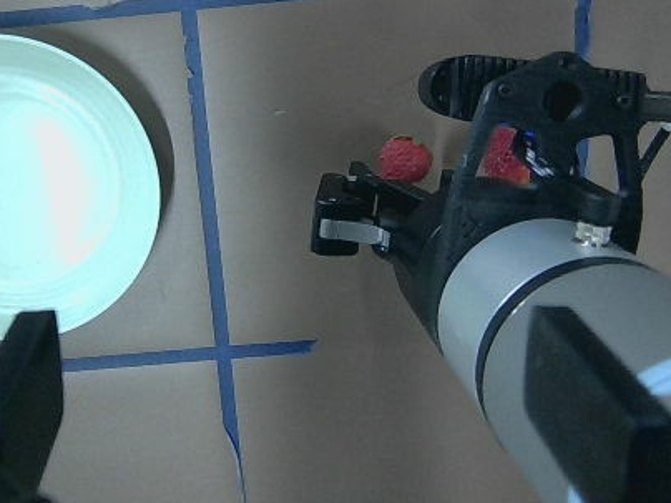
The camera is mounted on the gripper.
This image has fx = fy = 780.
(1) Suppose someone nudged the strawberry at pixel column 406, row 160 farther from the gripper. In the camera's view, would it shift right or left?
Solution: Right.
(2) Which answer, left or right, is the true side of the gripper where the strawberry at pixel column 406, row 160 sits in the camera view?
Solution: Right.
